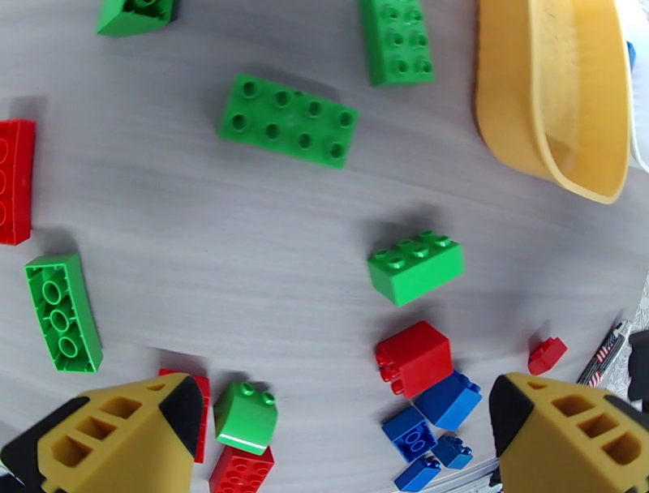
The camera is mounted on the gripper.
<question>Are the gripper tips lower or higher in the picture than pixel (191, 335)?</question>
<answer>In the picture, the gripper tips appear lower than pixel (191, 335).</answer>
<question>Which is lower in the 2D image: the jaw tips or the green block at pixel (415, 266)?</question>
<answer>In the 2D image, the jaw tips appear lower than the green block at pixel (415, 266).</answer>
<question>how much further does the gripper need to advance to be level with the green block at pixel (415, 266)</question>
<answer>9.5 cm.</answer>
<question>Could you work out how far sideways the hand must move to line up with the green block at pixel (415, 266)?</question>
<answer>It's 4.1 cm right.</answer>
